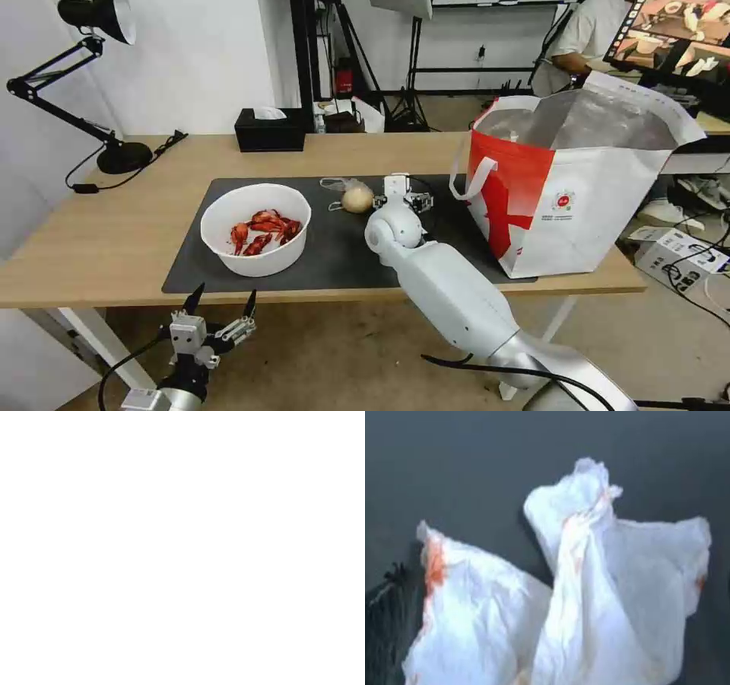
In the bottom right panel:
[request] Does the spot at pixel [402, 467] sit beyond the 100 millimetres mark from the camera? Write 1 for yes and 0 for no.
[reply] 1
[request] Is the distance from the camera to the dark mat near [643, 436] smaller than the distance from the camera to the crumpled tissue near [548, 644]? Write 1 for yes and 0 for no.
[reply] 0
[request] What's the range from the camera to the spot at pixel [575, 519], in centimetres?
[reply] ~12.8 centimetres
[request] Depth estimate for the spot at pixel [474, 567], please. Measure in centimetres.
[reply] ~13.5 centimetres
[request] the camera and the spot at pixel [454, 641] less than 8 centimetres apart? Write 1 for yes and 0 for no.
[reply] 0
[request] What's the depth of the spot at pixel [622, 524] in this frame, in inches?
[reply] ~6.8 inches
